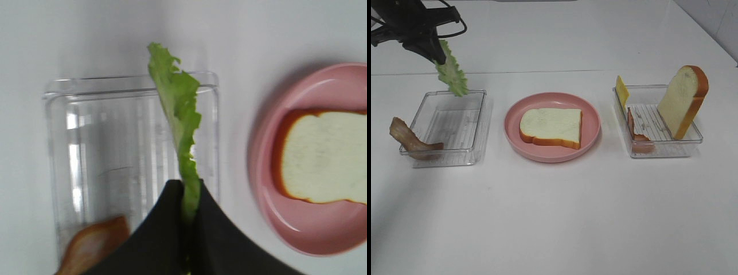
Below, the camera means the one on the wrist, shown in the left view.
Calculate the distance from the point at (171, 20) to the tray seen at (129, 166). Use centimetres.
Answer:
approximately 14 cm
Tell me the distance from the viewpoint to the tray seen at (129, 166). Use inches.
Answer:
approximately 11 in
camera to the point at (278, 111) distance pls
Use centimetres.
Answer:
approximately 29 cm
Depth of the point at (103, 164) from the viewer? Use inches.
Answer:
approximately 10 in
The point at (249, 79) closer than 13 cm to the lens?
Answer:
no
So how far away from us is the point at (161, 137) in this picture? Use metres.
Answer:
approximately 0.28 m
